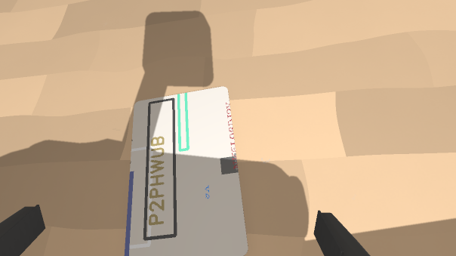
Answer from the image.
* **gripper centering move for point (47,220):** 7.0 cm left, 2.3 cm down
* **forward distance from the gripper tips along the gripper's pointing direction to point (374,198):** 1.7 cm
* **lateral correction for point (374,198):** 7.8 cm right
